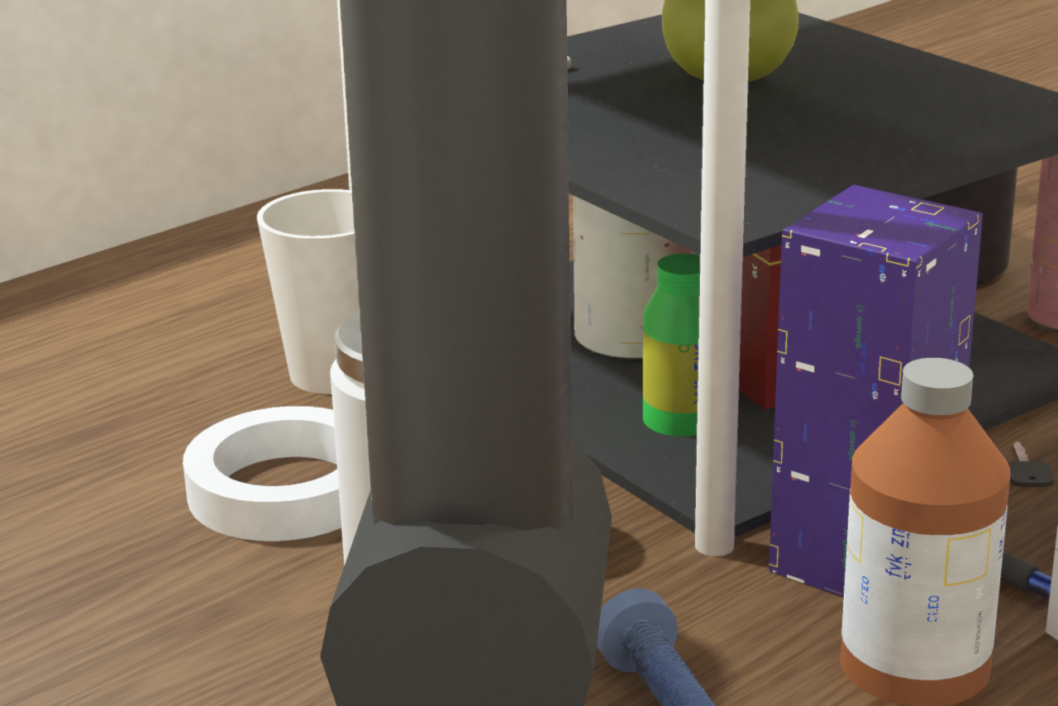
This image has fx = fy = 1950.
In this image, the depth of the key at pixel column 1029, row 470 is roughly 107.1 cm.
The cup at pixel column 311, row 278 is at a depth of 113.6 cm.
The bottle at pixel column 673, row 347 and pixel column 591, row 361 are 12.1 cm apart.
Given pixel column 881, row 162 and pixel column 531, row 597, the farther one from the lens is pixel column 881, row 162.
The depth at the bottle at pixel column 673, row 347 is 108.2 cm.
Measured from the camera, pixel column 758, row 414 is 112.8 cm away.
Pixel column 926, row 529 is at a depth of 84.3 cm.
Of pixel column 960, row 696 and pixel column 1026, row 245, the one in front from the camera's view is pixel column 960, row 696.
